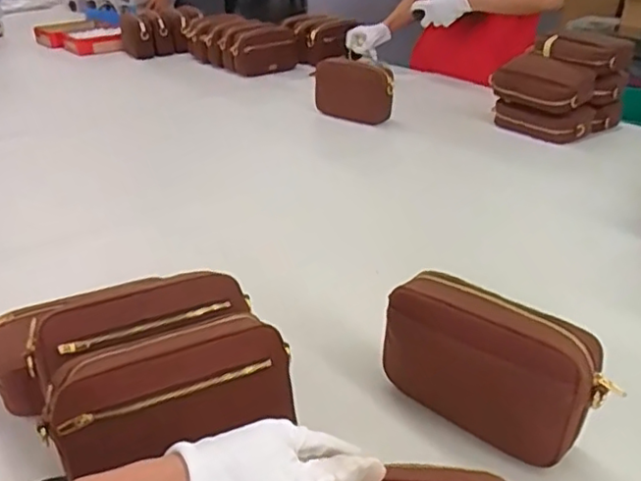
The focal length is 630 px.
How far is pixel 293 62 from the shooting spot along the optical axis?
1745 mm

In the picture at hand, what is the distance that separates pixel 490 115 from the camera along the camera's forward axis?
4.483ft

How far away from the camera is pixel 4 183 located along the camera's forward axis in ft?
4.069

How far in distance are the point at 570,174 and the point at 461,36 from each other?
66.6 cm

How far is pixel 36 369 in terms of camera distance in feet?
1.797

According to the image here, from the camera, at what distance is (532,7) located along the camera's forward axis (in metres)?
1.420

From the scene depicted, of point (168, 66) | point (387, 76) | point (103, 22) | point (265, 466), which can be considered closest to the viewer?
point (265, 466)

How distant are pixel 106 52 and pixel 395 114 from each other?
3.623ft

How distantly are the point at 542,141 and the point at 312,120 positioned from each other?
49.6 cm

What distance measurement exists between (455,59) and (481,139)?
483mm

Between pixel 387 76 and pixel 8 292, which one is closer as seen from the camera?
pixel 8 292

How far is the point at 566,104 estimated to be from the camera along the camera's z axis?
3.874ft

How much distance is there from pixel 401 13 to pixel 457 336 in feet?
4.500

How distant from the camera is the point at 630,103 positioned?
2472mm

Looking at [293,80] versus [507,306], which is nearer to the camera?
[507,306]

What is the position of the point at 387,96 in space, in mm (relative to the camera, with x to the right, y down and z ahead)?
(140, -302, 1314)

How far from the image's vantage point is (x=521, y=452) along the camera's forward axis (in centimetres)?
55.0

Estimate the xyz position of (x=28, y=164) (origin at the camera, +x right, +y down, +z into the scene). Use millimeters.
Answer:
(-589, -154, 1264)

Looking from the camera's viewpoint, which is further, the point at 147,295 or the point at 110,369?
the point at 147,295

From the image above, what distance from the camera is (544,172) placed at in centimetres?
108.8

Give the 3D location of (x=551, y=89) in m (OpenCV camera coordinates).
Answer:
(0.440, -0.287, 1.193)

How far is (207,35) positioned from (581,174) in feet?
3.769

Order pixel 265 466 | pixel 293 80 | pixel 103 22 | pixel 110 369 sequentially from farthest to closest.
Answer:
pixel 103 22
pixel 293 80
pixel 110 369
pixel 265 466
